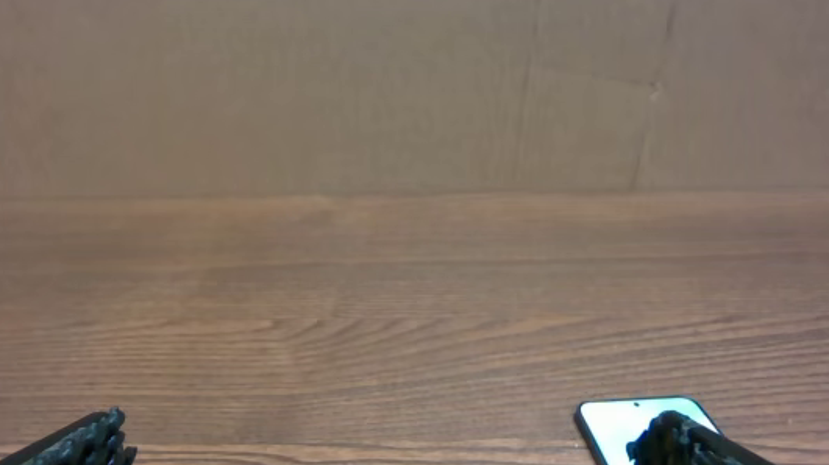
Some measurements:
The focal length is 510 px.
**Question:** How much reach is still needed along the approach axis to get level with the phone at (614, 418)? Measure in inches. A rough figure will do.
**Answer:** 6 in forward.

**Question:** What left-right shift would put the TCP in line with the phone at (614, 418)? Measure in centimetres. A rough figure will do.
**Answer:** 15 cm right, roughly.

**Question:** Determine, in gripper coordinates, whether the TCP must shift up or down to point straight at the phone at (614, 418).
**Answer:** Move down.

